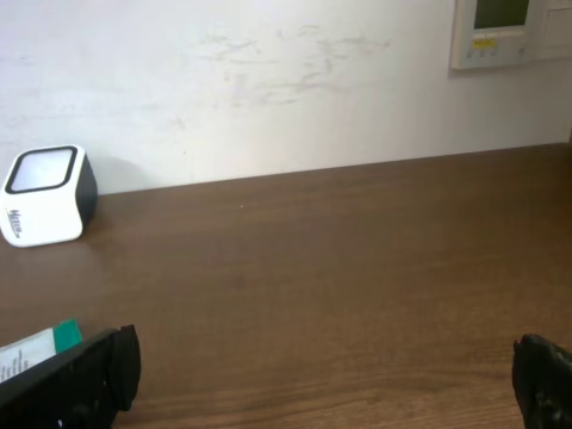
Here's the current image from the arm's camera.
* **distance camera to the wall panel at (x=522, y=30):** 0.55 m.
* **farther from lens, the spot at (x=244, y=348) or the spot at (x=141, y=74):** The spot at (x=141, y=74).
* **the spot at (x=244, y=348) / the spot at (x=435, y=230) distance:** 0.26 m.
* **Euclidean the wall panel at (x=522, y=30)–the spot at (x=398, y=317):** 0.50 m.
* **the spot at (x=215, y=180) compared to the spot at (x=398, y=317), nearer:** The spot at (x=398, y=317).
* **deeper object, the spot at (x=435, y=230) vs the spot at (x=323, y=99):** The spot at (x=323, y=99).
